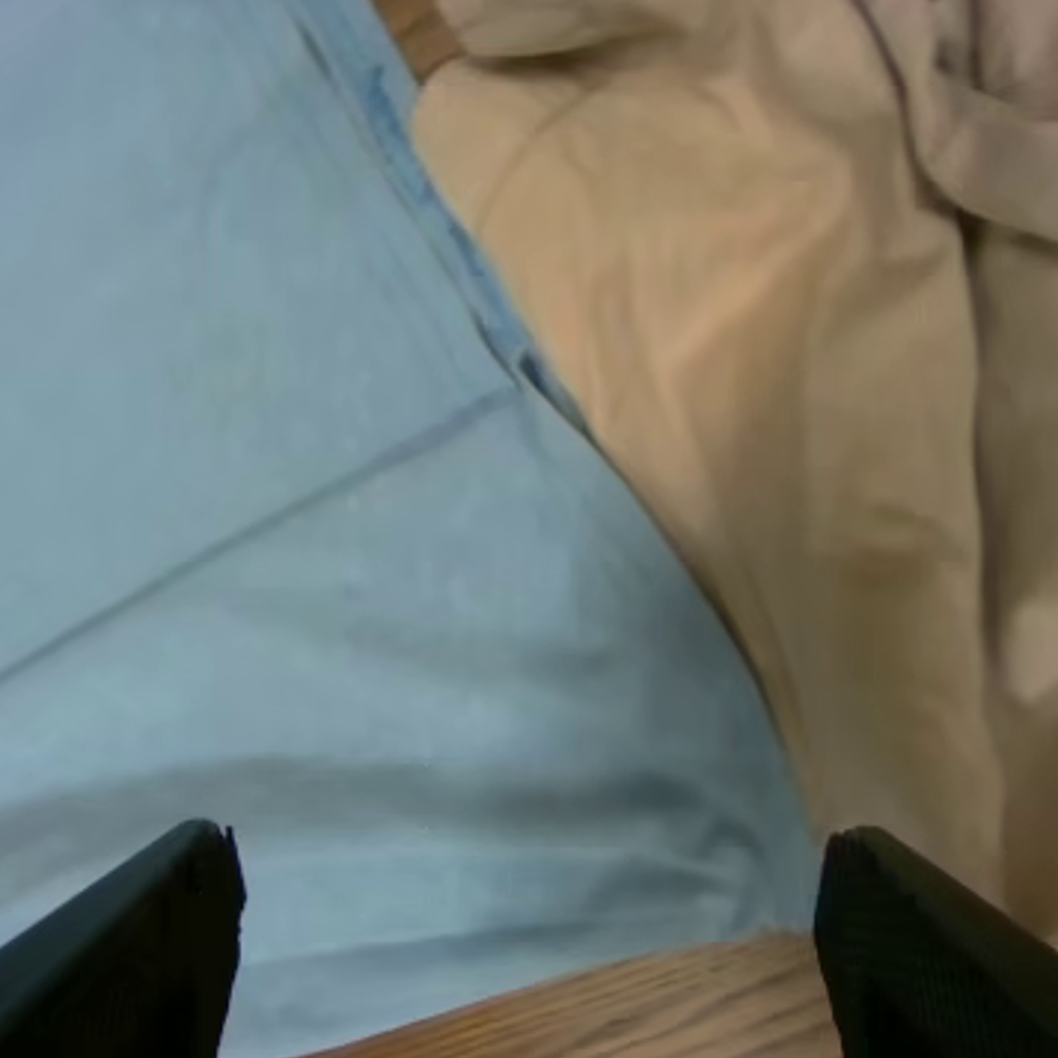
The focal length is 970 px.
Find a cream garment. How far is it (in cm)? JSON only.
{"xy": [670, 167], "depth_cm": 20.8}
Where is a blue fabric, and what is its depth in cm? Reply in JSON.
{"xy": [108, 539], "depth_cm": 26.1}
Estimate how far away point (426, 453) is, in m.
0.24
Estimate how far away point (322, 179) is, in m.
0.24
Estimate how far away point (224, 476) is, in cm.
25.4
